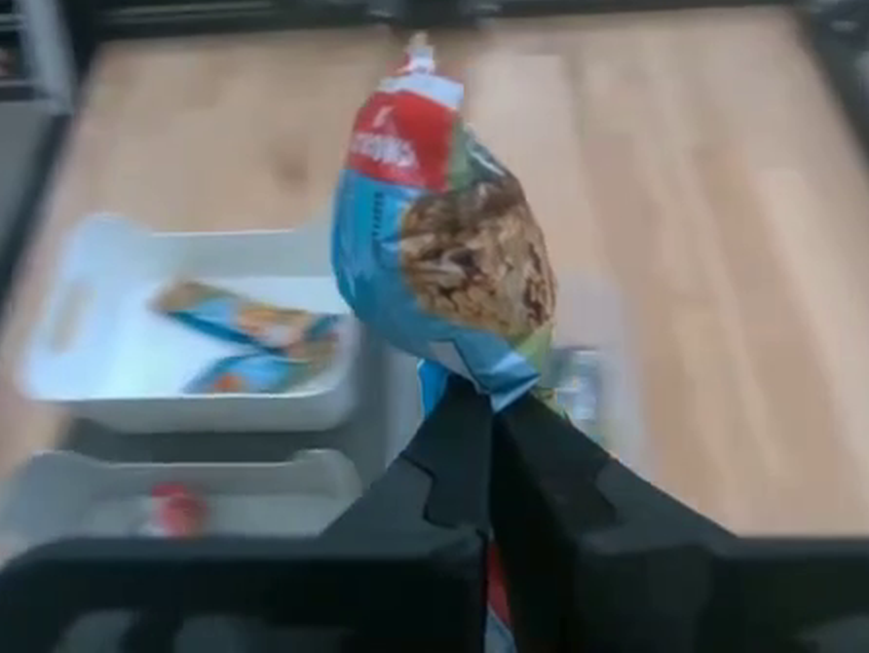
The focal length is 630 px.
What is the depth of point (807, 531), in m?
0.388
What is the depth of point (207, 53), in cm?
64.9
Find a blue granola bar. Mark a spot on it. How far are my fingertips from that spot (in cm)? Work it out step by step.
Where the fingertips would meet: pixel (492, 404), depth ≈ 10.9 cm
Blue granola bar: pixel (443, 244), depth ≈ 8.9 cm
Forward = object depth − fingertip depth = 8.9 − 10.9 = -2.0 cm
Right of the fingertips ≈ -0.9 cm
Down from the fingertips ≈ -2.6 cm
Distance = √(forward² + right² + down²) = √((-2.0)² + (-0.9)² + (-2.6)²) = 3.4 cm
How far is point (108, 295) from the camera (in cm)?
45.8
